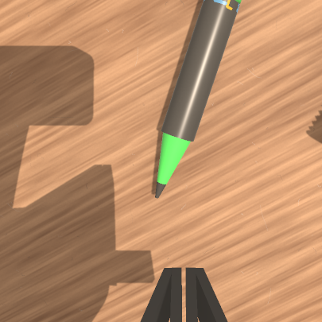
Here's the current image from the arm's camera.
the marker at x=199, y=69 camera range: 20.6 cm
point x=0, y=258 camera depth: 24.6 cm
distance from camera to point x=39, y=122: 23.3 cm
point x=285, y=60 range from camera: 22.0 cm
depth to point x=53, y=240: 24.2 cm
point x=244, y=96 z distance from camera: 22.4 cm
